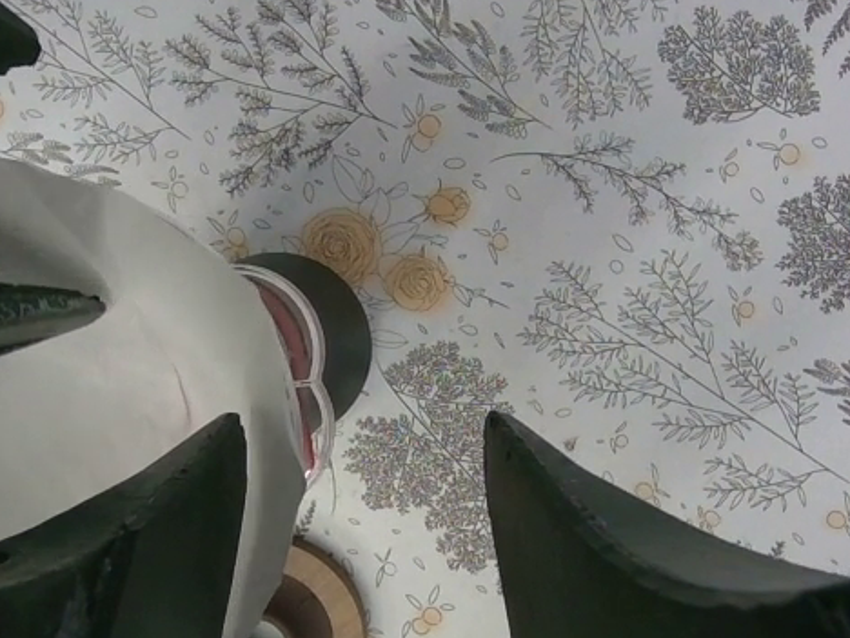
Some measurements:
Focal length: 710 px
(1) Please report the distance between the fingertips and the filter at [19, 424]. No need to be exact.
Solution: Approximately 8 cm
